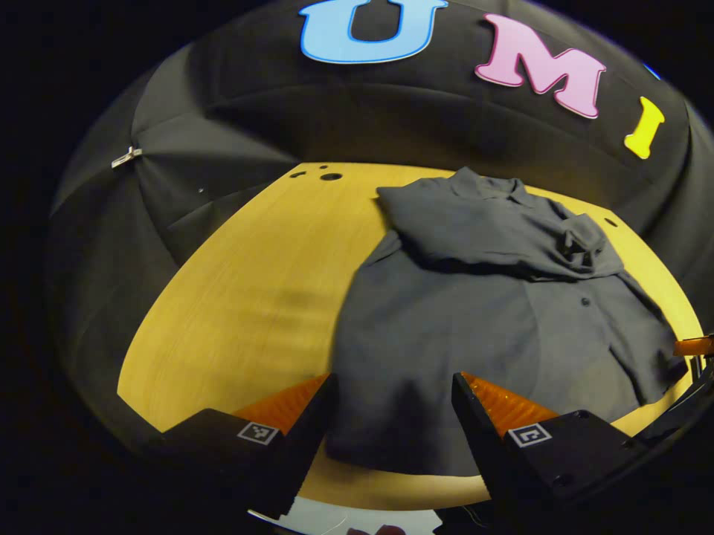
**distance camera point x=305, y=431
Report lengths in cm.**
8.0

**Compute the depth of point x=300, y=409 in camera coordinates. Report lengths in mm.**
95

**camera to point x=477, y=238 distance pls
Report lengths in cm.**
25.5

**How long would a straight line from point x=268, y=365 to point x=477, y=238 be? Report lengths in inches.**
10.7

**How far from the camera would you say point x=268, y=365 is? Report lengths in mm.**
186

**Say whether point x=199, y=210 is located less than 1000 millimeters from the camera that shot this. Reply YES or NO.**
YES

